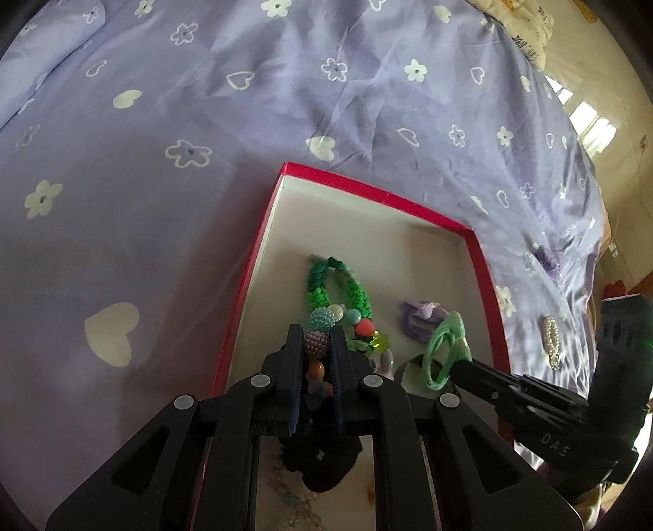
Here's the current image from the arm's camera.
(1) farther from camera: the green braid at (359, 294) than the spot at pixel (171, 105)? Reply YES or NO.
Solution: NO
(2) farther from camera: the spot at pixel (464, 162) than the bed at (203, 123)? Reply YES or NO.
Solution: YES
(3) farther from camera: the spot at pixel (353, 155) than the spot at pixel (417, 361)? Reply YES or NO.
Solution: YES
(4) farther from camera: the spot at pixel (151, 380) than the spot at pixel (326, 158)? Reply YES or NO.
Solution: NO
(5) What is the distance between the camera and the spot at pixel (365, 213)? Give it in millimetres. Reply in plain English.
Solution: That's 225 mm.
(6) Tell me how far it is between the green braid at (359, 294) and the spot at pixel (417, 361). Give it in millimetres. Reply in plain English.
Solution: Roughly 67 mm.
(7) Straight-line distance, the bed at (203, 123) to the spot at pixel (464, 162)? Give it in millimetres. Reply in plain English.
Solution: ~401 mm
